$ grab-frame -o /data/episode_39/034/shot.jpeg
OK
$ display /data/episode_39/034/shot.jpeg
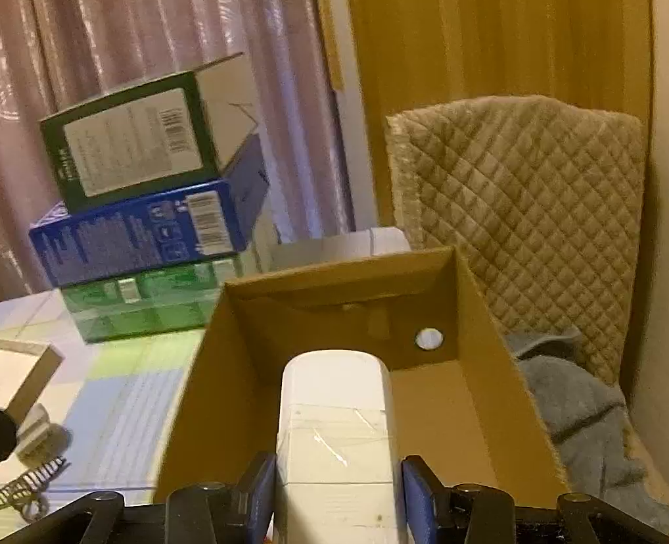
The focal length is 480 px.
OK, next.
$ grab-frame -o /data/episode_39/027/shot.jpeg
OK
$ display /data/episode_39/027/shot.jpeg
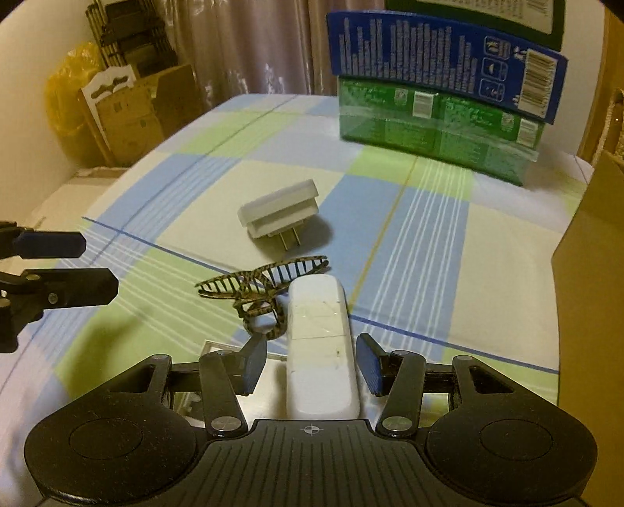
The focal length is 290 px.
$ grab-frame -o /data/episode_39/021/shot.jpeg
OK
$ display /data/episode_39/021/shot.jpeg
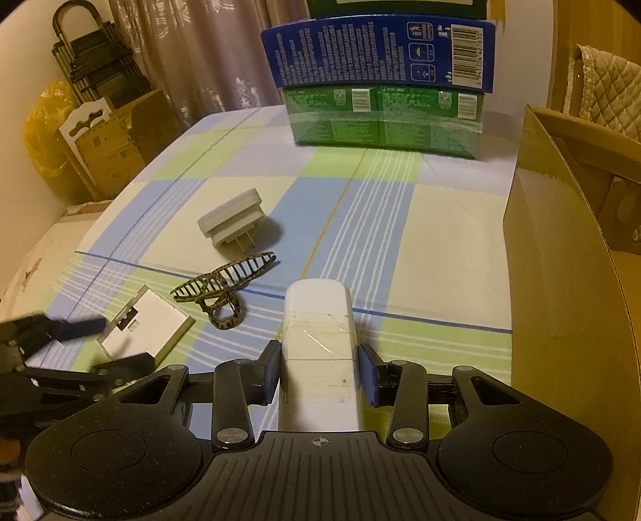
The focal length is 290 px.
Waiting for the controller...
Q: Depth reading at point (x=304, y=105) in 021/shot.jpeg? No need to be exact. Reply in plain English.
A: About 36 centimetres from the camera.
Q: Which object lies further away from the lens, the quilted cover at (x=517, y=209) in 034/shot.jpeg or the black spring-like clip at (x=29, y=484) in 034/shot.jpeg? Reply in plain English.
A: The quilted cover is the more distant one.
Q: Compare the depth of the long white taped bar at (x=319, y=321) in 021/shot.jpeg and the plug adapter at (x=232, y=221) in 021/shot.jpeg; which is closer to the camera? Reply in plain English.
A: the long white taped bar
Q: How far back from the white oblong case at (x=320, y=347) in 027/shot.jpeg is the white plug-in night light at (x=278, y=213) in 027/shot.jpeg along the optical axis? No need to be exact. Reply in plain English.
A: Just about 8 centimetres.
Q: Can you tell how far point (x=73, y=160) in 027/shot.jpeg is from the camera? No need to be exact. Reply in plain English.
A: 113 centimetres or so.
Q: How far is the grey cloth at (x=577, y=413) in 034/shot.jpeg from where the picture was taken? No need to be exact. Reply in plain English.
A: I'd estimate 64 centimetres.
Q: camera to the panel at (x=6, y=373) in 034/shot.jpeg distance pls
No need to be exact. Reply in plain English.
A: I'd say 18 centimetres.
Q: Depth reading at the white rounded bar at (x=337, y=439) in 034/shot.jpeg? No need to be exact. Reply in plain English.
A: Roughly 13 centimetres from the viewpoint.
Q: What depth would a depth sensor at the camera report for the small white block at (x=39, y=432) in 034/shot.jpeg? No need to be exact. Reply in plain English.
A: That's 43 centimetres.
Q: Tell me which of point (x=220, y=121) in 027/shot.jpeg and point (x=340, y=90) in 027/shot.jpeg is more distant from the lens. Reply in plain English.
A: Looks like point (x=220, y=121) in 027/shot.jpeg.
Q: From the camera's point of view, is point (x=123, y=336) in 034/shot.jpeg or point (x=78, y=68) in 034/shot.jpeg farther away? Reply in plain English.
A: Point (x=78, y=68) in 034/shot.jpeg is farther.
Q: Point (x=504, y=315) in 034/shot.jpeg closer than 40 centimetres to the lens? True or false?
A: False
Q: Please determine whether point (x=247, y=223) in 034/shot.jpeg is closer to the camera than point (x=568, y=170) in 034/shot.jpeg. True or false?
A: True
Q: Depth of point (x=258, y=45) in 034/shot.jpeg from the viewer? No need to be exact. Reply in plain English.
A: Looks like 139 centimetres.
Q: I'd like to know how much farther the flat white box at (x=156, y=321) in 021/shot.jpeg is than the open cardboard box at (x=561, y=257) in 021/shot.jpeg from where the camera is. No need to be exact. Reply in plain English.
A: 14 centimetres more distance.
